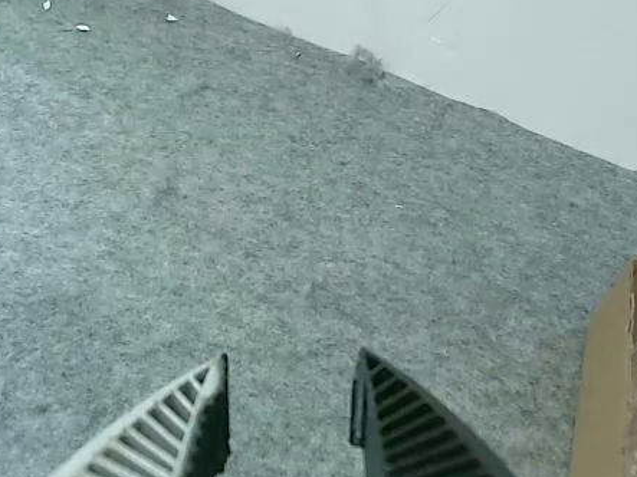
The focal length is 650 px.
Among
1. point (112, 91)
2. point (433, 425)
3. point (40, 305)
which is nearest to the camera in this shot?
point (433, 425)

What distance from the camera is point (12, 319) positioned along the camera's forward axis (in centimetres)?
30.7

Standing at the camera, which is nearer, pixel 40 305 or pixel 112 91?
pixel 40 305

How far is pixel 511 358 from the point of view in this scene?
14.09 inches

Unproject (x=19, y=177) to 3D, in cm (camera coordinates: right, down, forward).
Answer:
(-17.3, -3.5, 37.3)

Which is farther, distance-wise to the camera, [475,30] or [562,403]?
[475,30]

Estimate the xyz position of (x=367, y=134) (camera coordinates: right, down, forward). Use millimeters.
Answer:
(36, -76, 481)

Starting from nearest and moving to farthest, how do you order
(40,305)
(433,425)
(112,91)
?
(433,425) → (40,305) → (112,91)

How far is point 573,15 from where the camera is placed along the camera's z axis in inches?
20.28

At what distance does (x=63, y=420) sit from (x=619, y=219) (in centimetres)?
39.1

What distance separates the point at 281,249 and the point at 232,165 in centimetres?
7.8

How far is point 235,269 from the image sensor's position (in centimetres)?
35.9

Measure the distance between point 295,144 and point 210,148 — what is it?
60mm

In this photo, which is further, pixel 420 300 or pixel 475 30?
pixel 475 30

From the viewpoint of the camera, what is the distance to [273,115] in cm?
47.2

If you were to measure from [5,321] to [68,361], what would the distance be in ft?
0.13

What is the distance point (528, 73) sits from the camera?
0.55m

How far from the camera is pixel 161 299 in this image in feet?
1.10

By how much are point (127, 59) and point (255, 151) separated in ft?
0.43

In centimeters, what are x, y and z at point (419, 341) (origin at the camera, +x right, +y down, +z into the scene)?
(5.5, 5.6, 35.3)

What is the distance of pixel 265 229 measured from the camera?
0.39 meters

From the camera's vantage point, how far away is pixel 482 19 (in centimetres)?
54.1

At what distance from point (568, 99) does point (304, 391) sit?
37.2 cm
